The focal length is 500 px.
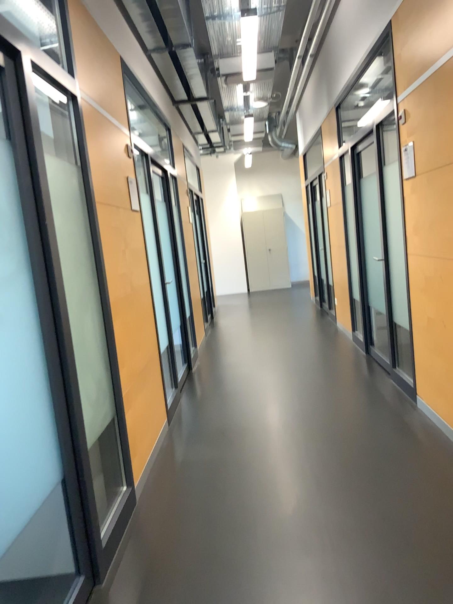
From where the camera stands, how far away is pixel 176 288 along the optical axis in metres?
4.58

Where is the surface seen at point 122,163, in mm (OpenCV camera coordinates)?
(-662, -868, 3189)

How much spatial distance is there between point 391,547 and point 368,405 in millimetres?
1711

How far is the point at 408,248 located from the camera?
10.8ft

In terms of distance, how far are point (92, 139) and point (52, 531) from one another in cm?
184

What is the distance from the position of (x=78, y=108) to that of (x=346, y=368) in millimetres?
3357

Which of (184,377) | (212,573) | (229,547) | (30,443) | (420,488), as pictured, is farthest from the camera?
(184,377)

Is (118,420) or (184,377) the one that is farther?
(184,377)

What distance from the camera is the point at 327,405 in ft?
12.5

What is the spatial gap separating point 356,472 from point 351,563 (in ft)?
2.54

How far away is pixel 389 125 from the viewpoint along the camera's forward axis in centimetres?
374

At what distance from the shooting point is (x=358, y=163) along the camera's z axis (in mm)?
4578

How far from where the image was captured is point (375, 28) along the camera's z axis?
3.84 meters

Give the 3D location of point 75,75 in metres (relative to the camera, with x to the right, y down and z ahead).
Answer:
(-0.73, -1.08, 2.42)

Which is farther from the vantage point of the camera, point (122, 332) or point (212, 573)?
point (122, 332)

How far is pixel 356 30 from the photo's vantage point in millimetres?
4164

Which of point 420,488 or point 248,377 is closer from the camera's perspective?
point 420,488

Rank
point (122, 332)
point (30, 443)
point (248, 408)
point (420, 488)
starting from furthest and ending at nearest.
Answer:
point (248, 408)
point (122, 332)
point (420, 488)
point (30, 443)

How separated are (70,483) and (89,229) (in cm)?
118

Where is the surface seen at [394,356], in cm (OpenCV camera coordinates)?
(149, 50, 452)

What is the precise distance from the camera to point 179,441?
344 centimetres

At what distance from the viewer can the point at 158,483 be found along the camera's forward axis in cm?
284

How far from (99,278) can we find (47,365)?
75 centimetres
